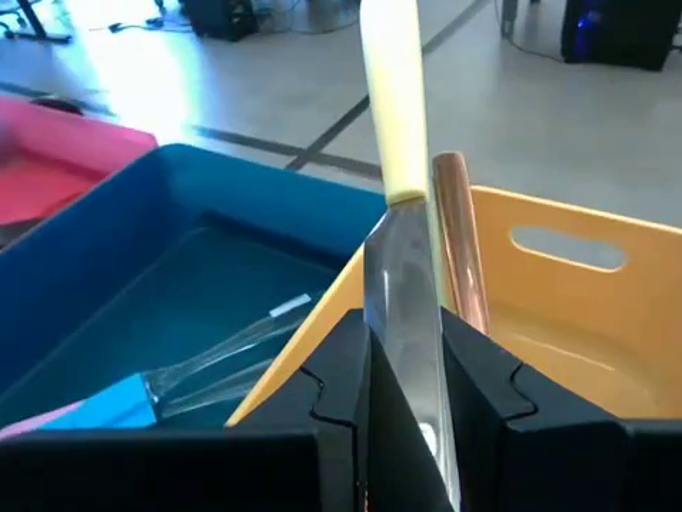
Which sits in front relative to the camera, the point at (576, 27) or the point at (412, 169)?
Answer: The point at (412, 169)
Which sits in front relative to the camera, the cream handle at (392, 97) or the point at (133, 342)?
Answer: The cream handle at (392, 97)
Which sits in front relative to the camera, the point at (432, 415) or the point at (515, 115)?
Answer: The point at (432, 415)
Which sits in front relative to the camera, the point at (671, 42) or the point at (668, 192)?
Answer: The point at (668, 192)
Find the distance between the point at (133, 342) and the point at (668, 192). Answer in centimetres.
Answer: 178.9 cm
